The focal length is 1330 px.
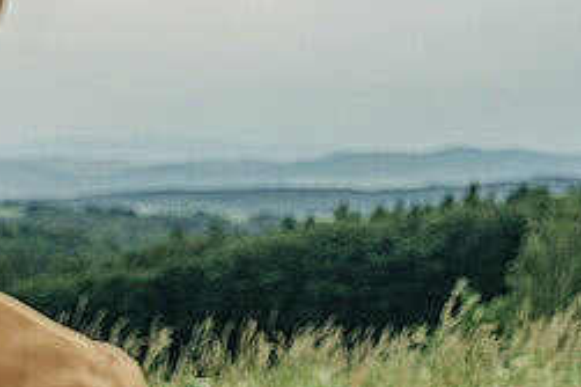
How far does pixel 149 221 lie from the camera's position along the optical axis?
1134 centimetres

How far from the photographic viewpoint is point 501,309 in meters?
9.36

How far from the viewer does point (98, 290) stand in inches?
412

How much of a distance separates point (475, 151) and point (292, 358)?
30.1 ft

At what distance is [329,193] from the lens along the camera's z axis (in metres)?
12.3

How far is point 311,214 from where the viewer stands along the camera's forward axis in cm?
1182

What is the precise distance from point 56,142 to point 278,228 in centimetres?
206

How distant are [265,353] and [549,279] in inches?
216

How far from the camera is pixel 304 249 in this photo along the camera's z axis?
11.2 meters

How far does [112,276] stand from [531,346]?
597cm

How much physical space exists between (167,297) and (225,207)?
4.88 feet

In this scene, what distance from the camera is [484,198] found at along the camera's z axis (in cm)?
1165

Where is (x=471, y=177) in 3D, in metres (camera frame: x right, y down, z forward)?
(1.75, -0.16, 12.90)

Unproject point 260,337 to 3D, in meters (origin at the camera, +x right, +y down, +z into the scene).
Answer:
(-0.11, 0.53, 4.91)

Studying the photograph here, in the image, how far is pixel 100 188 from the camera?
38.1 ft

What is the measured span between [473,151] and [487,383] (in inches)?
380

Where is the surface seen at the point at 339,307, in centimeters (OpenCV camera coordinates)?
(41, 96, 1115)

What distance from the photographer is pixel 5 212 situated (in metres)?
10.1
